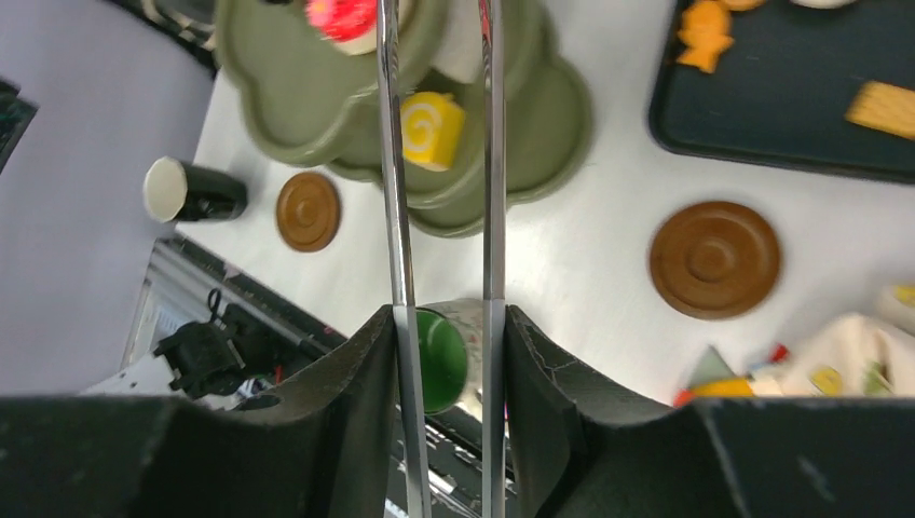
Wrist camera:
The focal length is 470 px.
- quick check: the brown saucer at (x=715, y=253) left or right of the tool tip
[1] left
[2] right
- 2
